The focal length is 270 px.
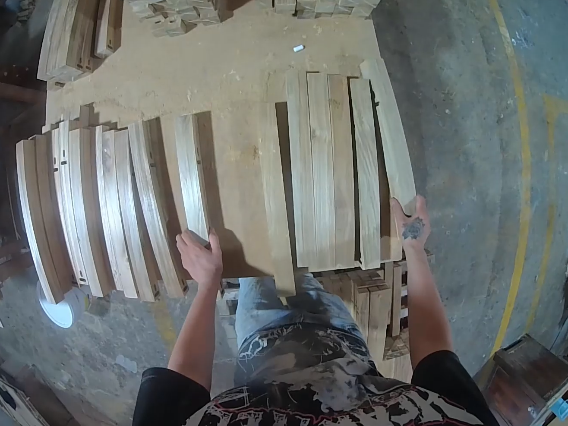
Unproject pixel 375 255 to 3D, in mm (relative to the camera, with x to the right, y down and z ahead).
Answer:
(217, 102, 602)

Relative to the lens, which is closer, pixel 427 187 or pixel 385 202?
pixel 385 202

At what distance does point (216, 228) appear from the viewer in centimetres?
63.4

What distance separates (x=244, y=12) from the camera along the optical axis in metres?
0.54

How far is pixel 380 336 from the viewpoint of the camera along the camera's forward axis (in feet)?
3.56

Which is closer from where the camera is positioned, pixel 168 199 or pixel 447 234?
pixel 168 199

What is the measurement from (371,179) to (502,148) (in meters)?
1.40

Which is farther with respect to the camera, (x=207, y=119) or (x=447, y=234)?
(x=447, y=234)

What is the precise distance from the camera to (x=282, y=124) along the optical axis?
56.4cm

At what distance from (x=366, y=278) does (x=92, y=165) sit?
1.14 meters

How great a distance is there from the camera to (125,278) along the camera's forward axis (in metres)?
0.61

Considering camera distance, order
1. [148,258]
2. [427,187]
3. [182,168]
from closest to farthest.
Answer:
[182,168] → [148,258] → [427,187]

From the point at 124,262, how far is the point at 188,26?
0.64 m

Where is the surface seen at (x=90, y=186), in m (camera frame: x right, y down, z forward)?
(-0.503, -0.062, 0.554)

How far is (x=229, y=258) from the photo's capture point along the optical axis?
65.8cm

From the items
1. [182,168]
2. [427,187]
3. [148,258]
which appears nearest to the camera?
[182,168]

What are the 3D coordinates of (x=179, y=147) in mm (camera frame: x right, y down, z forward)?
(-238, -146, 558)

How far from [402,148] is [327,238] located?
0.27 m

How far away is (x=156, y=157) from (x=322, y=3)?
0.55 m

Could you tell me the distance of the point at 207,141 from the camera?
0.60 m

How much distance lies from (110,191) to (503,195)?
1993mm

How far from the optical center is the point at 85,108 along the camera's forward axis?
0.55 meters

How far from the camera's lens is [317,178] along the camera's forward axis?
0.57 meters
